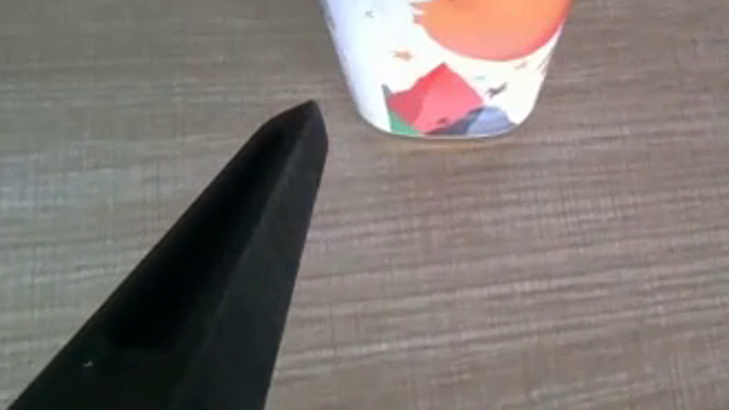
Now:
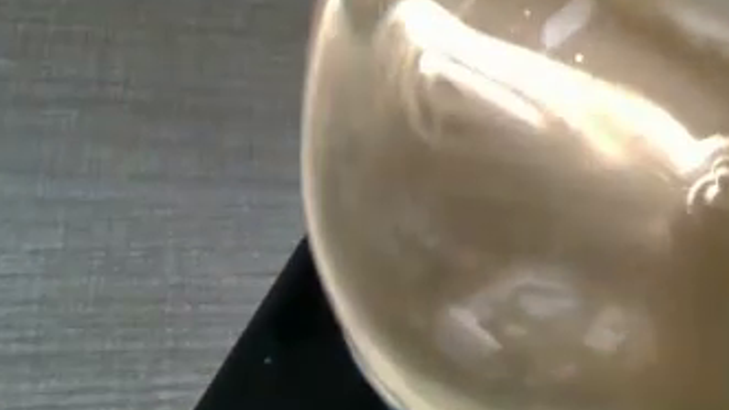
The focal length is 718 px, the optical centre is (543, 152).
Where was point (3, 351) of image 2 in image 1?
[80, 56]
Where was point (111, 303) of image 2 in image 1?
[144, 28]
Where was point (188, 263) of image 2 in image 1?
[192, 3]
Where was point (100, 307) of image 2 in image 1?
[137, 30]
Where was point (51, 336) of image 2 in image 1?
[109, 47]
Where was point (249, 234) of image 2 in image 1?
out of view
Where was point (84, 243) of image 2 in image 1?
out of view
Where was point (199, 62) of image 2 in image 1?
out of view
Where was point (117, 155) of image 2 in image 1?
out of view
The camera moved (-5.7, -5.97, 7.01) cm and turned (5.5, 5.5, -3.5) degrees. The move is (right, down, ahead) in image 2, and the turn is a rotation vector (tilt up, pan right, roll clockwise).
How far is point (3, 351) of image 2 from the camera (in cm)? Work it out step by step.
Same point in image 1: (80, 56)
Lens distortion: too large to triangulate
Depth by eye ≈ 14.3 cm
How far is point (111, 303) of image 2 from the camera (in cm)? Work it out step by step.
Same point in image 1: (144, 28)
Lens distortion: small
Without the rotation = (144, 28) rotated by (-5.5, -5.5, 3.5) degrees = (62, 65)
Parallax in y = 65 - 303 = -238 px
Pixels from centre = 65 - 152 = -87 px
Depth = (focal length * move down - pixels from centre * move ahead) / parallax = (718 * (-5.97) - (-87) * 7.01) / (-238) = (-4286.46 - (-609.87)) / (-238) = -3676.59 / (-238) = 15.4 cm
